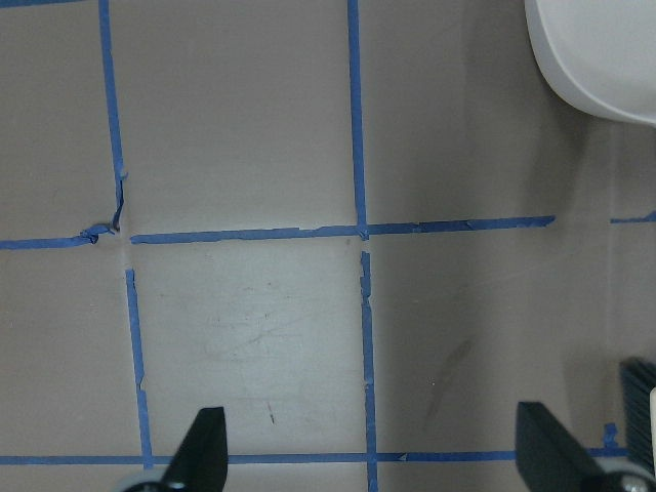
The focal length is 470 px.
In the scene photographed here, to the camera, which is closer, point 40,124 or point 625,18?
point 625,18

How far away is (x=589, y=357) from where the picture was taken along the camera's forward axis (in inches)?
18.57

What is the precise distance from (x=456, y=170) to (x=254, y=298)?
0.237 metres

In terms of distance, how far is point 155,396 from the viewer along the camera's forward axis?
50.3 cm

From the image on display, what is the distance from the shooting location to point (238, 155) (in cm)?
46.6

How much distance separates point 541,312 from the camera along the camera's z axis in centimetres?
46.9

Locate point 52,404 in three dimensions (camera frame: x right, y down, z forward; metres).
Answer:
(-0.302, 0.172, 0.510)

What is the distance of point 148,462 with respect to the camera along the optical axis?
51.2 centimetres

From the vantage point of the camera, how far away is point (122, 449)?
51.2 centimetres

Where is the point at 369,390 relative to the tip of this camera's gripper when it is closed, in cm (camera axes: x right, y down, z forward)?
(2.6, 9.1, 32.8)

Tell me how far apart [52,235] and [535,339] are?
0.501 metres

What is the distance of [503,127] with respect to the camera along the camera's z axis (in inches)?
17.67

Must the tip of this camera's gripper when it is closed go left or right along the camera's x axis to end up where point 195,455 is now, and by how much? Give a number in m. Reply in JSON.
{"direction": "left", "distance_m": 0.046}

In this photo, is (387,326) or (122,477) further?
(122,477)

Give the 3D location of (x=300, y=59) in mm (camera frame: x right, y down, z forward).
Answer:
(-30, -176, 451)

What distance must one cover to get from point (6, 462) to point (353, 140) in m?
0.517

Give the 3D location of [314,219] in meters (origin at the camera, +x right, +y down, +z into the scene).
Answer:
(-0.018, -0.025, 0.470)

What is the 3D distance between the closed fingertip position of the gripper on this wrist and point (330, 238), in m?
0.318

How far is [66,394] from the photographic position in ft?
1.666

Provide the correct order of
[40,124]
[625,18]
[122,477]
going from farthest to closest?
[122,477] → [40,124] → [625,18]

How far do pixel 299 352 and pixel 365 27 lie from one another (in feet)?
1.063

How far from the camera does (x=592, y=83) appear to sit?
43.6 cm

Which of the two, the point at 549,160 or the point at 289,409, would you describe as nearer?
the point at 549,160

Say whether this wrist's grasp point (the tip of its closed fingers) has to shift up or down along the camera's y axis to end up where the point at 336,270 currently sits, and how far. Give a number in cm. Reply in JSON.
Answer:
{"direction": "up", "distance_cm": 3.3}

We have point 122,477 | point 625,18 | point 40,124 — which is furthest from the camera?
point 122,477

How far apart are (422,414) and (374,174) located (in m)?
0.250

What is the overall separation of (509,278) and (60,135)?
0.468 m
